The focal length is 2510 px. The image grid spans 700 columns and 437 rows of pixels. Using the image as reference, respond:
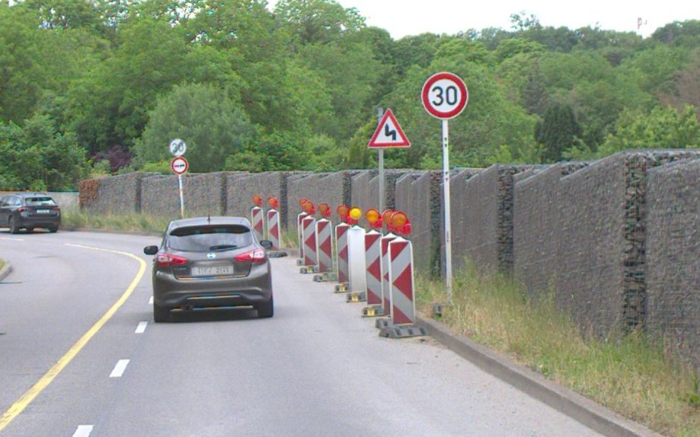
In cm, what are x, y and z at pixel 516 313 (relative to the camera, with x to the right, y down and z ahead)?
(183, 104, 2776)

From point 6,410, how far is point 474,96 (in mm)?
12200

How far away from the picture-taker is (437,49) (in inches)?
1266

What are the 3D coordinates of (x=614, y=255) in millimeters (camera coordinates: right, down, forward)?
(2592, 359, 24803)

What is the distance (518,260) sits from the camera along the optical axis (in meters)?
33.1

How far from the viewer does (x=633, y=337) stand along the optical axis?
2165cm

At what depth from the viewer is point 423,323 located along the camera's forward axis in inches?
1218

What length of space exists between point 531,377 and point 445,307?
12.2 metres

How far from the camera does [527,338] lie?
25.2m

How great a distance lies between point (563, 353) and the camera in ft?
81.7

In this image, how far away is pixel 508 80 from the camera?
31846 millimetres

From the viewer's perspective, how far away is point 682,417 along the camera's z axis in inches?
676

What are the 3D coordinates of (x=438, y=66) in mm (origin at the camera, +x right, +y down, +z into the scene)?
(1119, -1931, 32054)

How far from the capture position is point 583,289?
26983 millimetres
